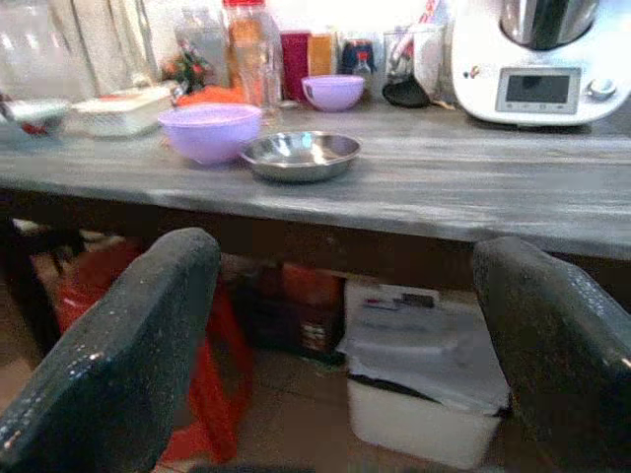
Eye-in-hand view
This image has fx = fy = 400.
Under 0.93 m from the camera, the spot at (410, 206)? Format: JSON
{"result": true}
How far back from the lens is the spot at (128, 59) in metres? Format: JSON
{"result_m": 1.154}
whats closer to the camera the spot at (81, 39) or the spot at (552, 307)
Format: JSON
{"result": "spot at (552, 307)"}
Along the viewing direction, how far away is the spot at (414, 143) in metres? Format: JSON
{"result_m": 0.615}
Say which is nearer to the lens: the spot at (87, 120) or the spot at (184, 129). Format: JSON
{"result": "spot at (184, 129)"}
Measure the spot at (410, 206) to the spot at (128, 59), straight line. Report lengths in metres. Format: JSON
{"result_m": 1.086}
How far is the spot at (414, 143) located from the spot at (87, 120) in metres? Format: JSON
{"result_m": 0.566}
